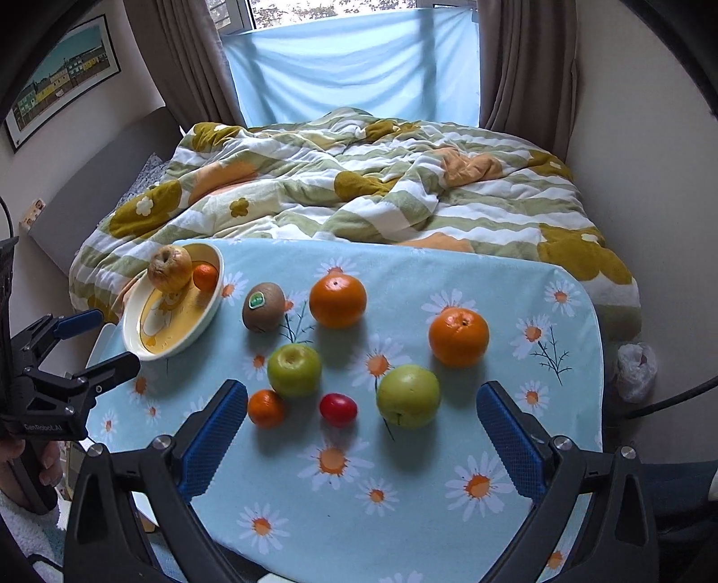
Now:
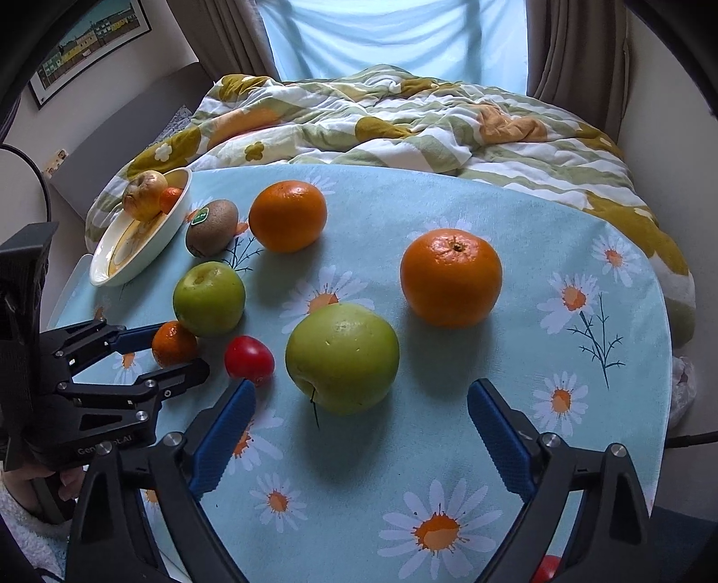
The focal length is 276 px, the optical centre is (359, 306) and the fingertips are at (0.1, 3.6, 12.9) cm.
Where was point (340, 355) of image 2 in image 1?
[418, 395]
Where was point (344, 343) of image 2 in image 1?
[420, 389]
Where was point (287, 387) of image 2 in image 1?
[368, 420]
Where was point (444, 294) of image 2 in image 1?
[458, 350]
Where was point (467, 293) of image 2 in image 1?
[472, 347]
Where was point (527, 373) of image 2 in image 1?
[509, 385]
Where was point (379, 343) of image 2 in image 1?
[435, 385]
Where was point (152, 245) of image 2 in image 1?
[204, 322]
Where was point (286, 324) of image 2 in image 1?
[354, 379]
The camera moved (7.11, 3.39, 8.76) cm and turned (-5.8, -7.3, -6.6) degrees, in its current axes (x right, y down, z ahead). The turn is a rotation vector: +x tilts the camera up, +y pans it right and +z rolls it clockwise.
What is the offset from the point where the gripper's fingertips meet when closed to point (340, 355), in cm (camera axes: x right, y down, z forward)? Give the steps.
In image 1: (418, 395)
Lens distortion: small
Without the rotation = (418, 395) rotated by (5.8, 7.3, 6.6) degrees = (444, 376)
Shift in x = 444 − 340 = 104 px
Pixels from centre = 444 − 359 = 85 px
Depth = (focal length × move right − pixels from centre × move ahead) / shift = (276 × 7.11 − 85 × 8.76) / 104 = (1962.36 − 744.6) / 104 = 1217.76 / 104 = 11.7 cm
Right of the camera = (x − centre x) × depth / focal length = (340 − 359) × 11.7 / 276 = -0.8 cm
Down from the camera = (y − centre y) × depth / focal length = (355 − 306) × 11.7 / 276 = 2.1 cm
Offset = (right, down, depth) − fingertips = (-0.8, 2.1, 11.7) − (0.1, 3.6, 12.9) = (-0.9, -1.5, -1.2) cm
Between the fingers? no
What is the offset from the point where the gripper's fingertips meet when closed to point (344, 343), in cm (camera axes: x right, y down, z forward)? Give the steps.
In image 1: (420, 389)
Lens distortion: small
Without the rotation = (420, 389) rotated by (5.8, 7.3, 6.6) degrees = (447, 370)
Shift in x = 447 − 344 = 103 px
Pixels from centre = 447 − 359 = 88 px
Depth = (focal length × move right − pixels from centre × move ahead) / shift = (276 × 7.11 − 88 × 8.76) / 103 = (1962.36 − 770.88) / 103 = 1191.48 / 103 = 11.6 cm
Right of the camera = (x − centre x) × depth / focal length = (344 − 359) × 11.6 / 276 = -0.6 cm
Down from the camera = (y − centre y) × depth / focal length = (343 − 306) × 11.6 / 276 = 1.6 cm
Offset = (right, down, depth) − fingertips = (-0.6, 1.6, 11.6) − (0.1, 3.6, 12.9) = (-0.7, -2.0, -1.3) cm
Between the fingers? no
